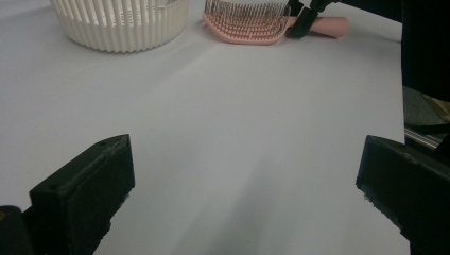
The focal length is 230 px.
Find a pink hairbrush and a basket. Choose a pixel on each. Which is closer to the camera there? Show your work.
Pink hairbrush: pixel (254, 23), depth ~ 32.2 cm
Basket: pixel (111, 30), depth ~ 22.1 cm
Compare the depths: 22.1 < 32.2
Closer to the camera: basket
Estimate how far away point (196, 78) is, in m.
0.24
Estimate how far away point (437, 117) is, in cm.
143.4
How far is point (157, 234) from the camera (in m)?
0.14
